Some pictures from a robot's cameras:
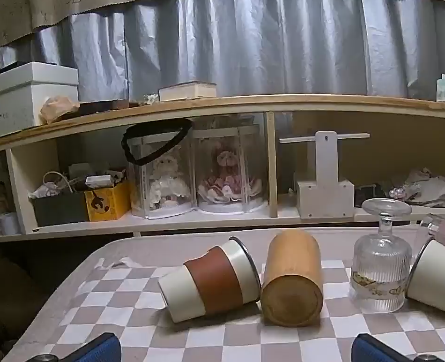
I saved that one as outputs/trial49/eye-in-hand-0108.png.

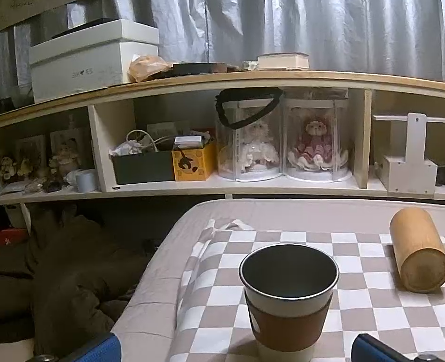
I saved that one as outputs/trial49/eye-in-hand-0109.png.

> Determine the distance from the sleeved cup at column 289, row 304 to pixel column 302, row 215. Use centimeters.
I'd say 46.7 cm.
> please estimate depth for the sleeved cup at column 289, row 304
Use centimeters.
I'd say 24.8 cm.
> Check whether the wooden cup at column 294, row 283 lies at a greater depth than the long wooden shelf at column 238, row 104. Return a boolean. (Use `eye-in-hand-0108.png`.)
False
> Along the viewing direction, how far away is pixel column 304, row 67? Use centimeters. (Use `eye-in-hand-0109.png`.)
Looks like 82.4 cm.
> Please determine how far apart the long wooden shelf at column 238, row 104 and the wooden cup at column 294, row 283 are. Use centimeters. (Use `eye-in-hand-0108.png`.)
Estimated: 49.8 cm.
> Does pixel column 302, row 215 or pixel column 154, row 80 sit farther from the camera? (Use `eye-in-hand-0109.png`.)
Farther: pixel column 154, row 80
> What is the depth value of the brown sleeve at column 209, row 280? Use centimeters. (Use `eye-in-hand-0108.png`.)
It's roughly 36.5 cm from the lens.
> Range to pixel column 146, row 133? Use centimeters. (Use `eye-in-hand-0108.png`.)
86.0 cm, roughly.
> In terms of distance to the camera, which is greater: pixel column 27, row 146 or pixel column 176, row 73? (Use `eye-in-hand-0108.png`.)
Pixel column 176, row 73 sits farther back.
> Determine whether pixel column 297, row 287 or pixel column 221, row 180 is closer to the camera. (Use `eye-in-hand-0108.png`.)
That's pixel column 297, row 287.
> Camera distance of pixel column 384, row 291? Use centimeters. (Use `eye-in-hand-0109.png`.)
The depth is 38.6 cm.
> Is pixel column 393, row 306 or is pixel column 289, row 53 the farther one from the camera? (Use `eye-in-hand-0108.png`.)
Farther: pixel column 289, row 53
